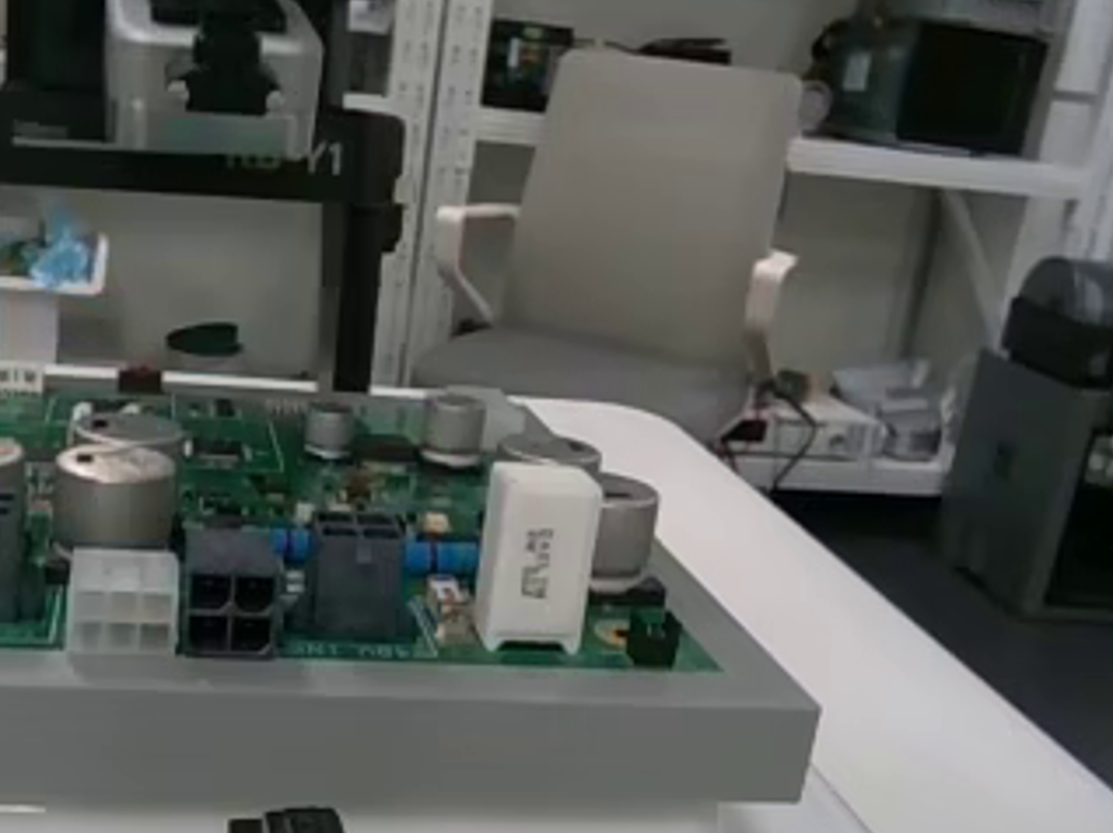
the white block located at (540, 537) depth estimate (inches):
7
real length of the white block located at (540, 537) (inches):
1
